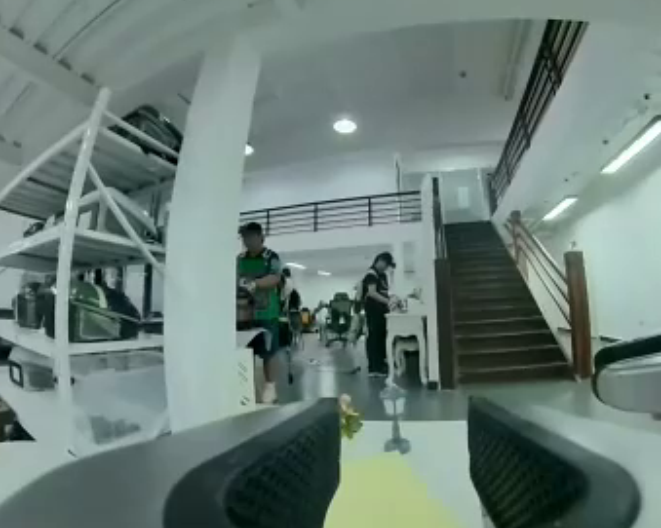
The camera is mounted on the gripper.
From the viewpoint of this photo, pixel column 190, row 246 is 127.0 cm away.
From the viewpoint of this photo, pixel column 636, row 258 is 245.0 cm away.
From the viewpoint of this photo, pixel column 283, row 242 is 777.7 cm away.
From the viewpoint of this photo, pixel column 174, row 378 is 122.3 cm away.
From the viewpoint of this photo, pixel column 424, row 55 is 476.4 cm away.
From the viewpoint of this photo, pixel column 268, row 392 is 265.6 cm away.
